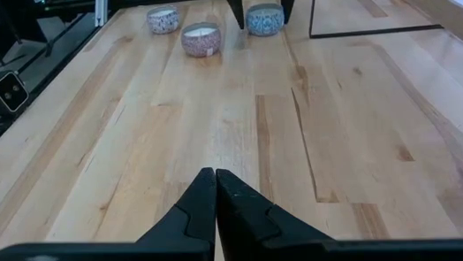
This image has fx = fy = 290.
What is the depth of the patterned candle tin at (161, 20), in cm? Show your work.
Physical size ≈ 5.8 cm
Opposite edges: (147, 23), (177, 17)
Apparent size = √((177 - 147)² + (23 - 17)²) = 31 px
Distance from the camera = focal length · physical size / apparent size = 290 · 5.8 / 31 = 54.3 cm
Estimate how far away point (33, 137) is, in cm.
35.5
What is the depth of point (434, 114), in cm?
28.3
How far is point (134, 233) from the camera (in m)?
0.23
